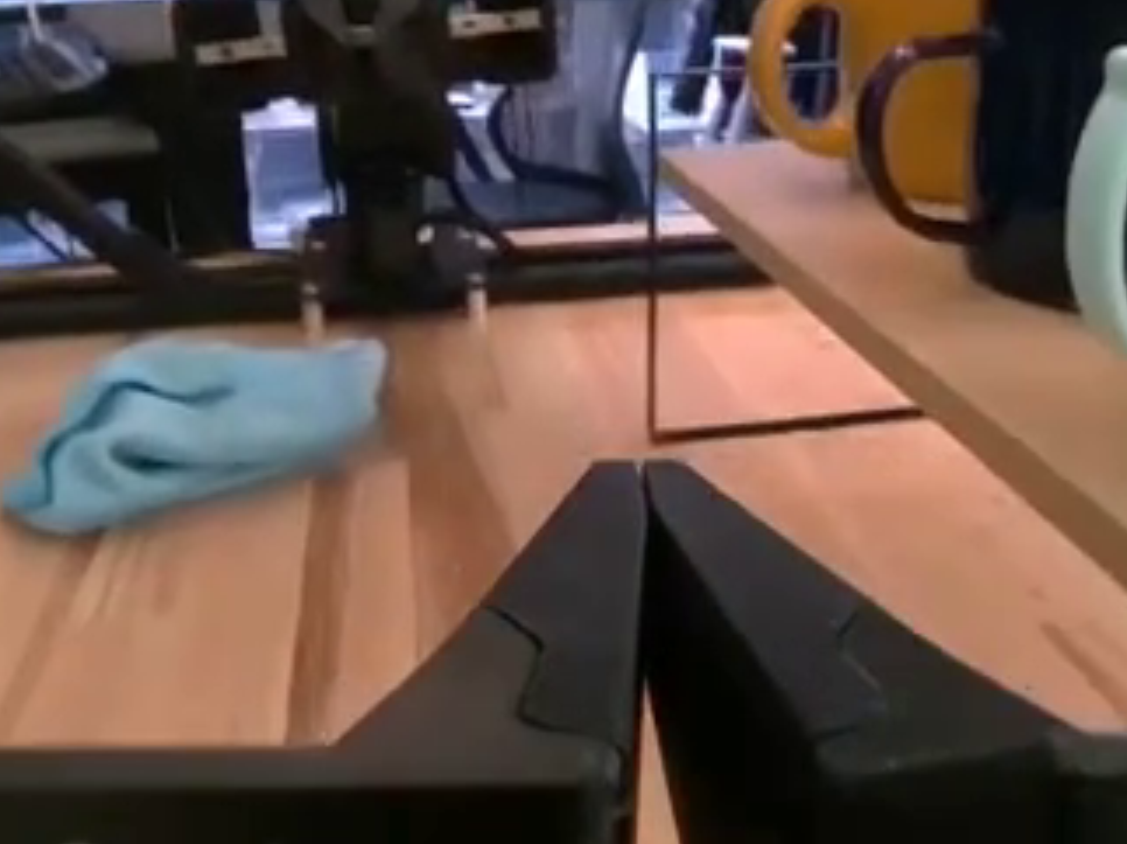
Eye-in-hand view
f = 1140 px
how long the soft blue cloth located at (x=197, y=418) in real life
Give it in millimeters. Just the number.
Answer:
173
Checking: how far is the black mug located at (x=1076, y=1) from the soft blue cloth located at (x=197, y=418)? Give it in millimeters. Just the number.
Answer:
403
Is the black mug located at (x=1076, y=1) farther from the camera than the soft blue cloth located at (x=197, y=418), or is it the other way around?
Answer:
soft blue cloth
